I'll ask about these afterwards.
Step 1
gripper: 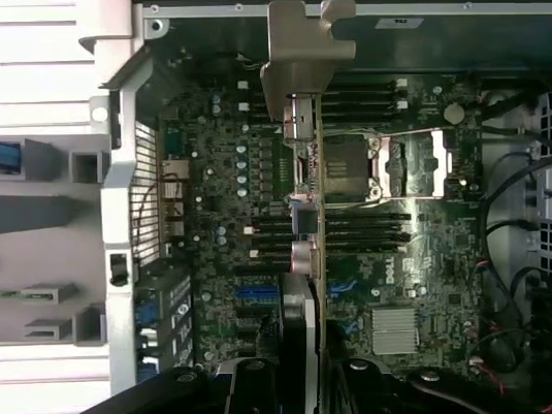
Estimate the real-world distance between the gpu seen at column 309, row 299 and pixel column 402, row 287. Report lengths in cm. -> 28.8
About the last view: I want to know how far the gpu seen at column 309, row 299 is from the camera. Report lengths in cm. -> 13.5
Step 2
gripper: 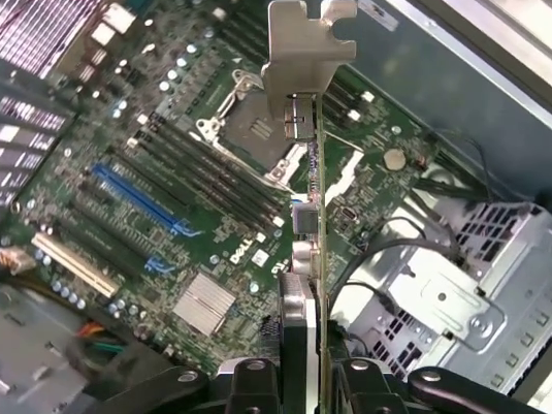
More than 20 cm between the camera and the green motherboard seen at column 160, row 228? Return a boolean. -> True
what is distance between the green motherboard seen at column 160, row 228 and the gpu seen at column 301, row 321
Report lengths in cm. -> 27.1
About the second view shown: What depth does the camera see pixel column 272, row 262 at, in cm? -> 37.5
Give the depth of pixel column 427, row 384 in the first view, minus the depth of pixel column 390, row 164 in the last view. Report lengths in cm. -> -27.3
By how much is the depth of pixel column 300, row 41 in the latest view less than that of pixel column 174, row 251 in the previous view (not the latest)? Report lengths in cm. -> 25.6
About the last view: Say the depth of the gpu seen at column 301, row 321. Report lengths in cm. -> 13.0
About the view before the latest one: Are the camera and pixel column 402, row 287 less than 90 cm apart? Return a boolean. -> True
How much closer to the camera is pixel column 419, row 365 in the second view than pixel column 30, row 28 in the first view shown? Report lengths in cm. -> 10.7
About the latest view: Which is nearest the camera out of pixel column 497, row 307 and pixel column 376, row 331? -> pixel column 497, row 307
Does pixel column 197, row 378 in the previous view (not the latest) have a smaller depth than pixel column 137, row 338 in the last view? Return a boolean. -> True
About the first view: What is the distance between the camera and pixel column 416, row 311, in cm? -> 39.5
